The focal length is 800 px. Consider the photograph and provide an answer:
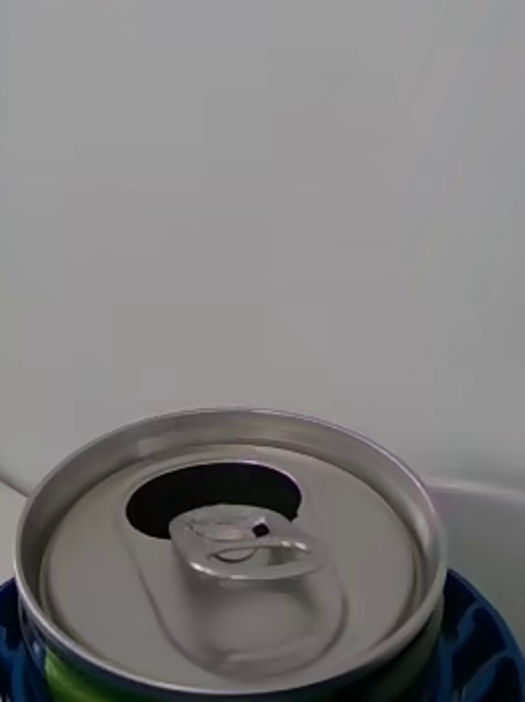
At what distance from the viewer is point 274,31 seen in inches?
10.86

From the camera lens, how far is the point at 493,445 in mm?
319

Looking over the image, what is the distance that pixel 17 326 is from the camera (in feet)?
1.641

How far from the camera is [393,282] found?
0.304 meters

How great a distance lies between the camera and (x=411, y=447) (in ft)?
1.139

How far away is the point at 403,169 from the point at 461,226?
28mm

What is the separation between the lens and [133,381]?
1.479ft

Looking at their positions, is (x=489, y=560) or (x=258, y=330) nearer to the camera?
(x=489, y=560)

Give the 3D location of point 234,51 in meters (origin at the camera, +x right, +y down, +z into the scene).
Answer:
(-0.010, -0.112, 0.290)

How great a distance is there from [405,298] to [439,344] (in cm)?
2.2

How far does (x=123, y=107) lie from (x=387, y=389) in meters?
0.167

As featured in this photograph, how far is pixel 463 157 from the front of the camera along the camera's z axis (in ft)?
0.856

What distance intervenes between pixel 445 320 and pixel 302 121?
0.300ft

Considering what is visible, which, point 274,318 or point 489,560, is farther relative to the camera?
point 274,318

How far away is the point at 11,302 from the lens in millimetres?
488

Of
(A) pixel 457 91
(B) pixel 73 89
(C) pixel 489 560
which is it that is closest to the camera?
(A) pixel 457 91

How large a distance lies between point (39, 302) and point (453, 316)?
0.873ft

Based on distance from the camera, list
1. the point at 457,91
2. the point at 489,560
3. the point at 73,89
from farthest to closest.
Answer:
the point at 73,89, the point at 489,560, the point at 457,91

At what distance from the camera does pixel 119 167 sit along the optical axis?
1.183 feet

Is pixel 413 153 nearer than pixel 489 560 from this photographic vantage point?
Yes

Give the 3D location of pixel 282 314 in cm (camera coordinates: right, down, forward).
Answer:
(0.9, -1.6, 35.0)

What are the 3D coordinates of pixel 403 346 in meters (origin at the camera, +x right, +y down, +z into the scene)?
(0.056, -0.002, 0.319)

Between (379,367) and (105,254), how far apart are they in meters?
0.156
